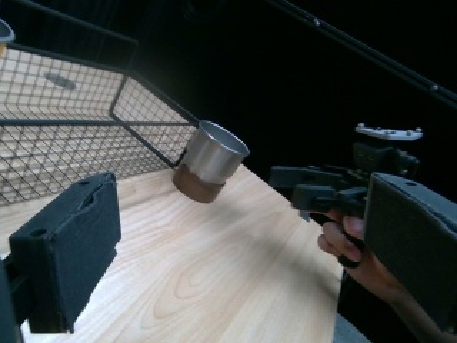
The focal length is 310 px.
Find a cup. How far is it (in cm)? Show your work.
Position in the image: (216, 152)
Edges: (186, 149), (227, 177)
Apparent size = √((227 - 186)² + (177 - 149)²) = 50 px
Actual size ≈ 6.4 cm
Distance = focal length · actual size / apparent size = 310 · 6.4 / 50 = 39.7 cm
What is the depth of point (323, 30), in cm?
92.4
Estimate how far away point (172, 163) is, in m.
0.450
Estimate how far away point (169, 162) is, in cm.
45.0
